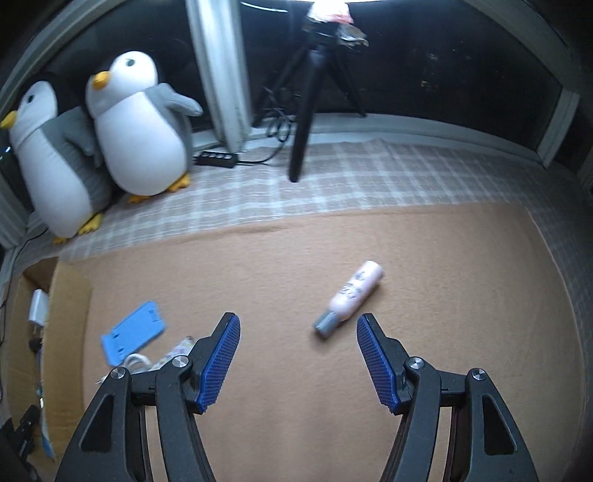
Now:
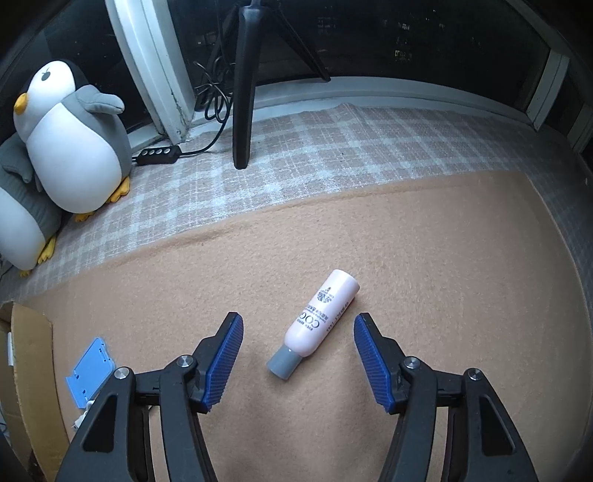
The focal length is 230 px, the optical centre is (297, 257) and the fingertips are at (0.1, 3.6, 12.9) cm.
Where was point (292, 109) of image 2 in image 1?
[334, 138]
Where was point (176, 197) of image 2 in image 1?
[238, 196]
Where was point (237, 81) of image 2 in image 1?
[302, 111]
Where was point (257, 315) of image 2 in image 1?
[305, 290]
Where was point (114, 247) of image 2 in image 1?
[174, 228]
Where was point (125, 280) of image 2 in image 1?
[186, 255]
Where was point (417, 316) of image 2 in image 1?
[424, 304]
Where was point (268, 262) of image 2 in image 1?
[316, 253]
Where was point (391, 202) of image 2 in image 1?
[409, 220]
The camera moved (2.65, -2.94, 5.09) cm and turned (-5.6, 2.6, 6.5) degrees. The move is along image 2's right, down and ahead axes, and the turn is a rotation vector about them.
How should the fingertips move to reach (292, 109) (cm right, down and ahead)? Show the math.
Match in image 1: (334, 138)
Lens distortion: too large to triangulate
Estimated depth ≈ 25.0 cm
Right of the camera ≈ -0.7 cm
Down from the camera ≈ -19.0 cm
Offset = (right, down, depth) - fingertips = (-0.7, -19.0, 25.0) - (0.1, 3.6, 12.9) = (-0.8, -22.6, 12.1) cm
Between the fingers? no
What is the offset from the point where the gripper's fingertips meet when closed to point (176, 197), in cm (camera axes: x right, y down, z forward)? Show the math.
Match in image 1: (238, 196)
Lens distortion: too large to triangulate
Estimated depth ≈ 19.6 cm
Right of the camera ≈ -11.8 cm
Down from the camera ≈ -5.8 cm
Offset = (right, down, depth) - fingertips = (-11.8, -5.8, 19.6) - (0.1, 3.6, 12.9) = (-11.9, -9.4, 6.7) cm
Between the fingers? no
